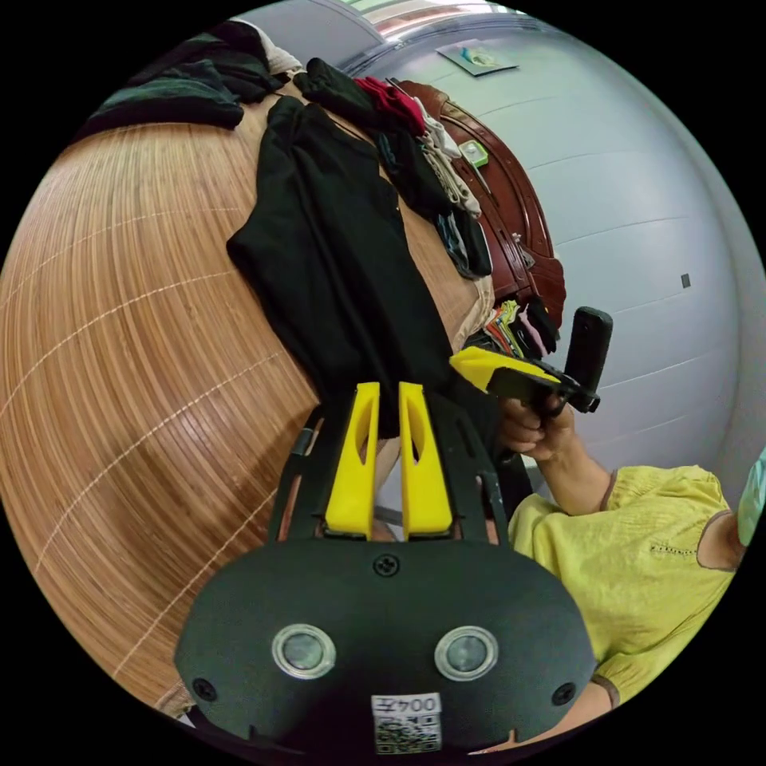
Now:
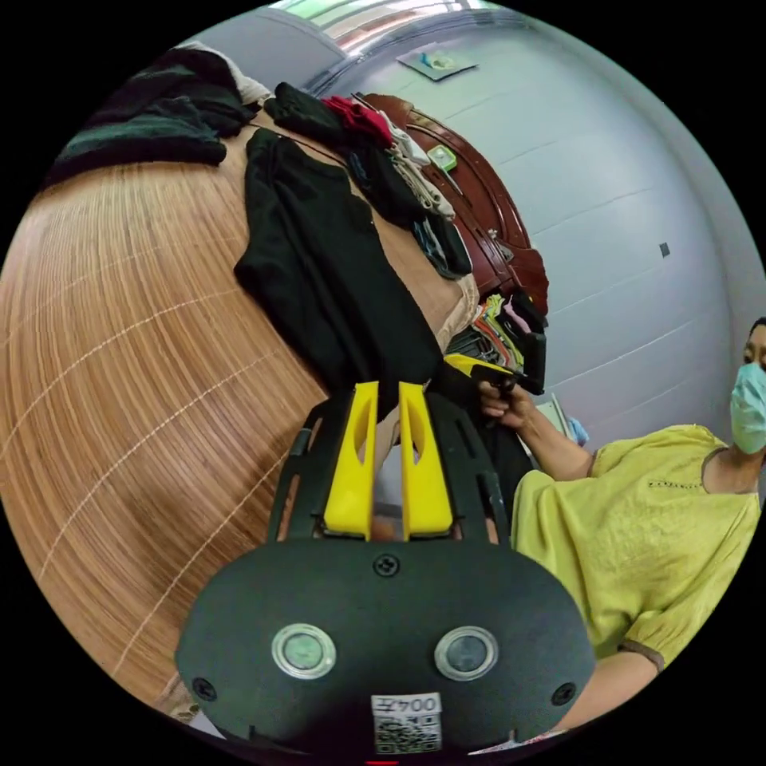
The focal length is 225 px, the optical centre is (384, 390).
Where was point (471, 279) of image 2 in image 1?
[489, 281]
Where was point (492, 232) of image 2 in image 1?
[516, 236]
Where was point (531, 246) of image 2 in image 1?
[554, 256]
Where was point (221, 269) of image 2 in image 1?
[214, 244]
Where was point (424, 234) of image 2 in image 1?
[447, 228]
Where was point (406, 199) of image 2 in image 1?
[433, 190]
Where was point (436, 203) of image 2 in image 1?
[463, 197]
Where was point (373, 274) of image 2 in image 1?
[395, 267]
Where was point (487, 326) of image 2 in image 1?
[499, 332]
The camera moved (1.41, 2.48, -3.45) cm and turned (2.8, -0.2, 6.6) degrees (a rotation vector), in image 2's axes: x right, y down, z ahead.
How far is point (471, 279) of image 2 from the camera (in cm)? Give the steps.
Same point in image 1: (489, 281)
Lens distortion: too large to triangulate
Depth by eye ≈ 113.1 cm
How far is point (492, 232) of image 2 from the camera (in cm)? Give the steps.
Same point in image 1: (516, 236)
Lens distortion: too large to triangulate
Depth by eye ≈ 111.9 cm
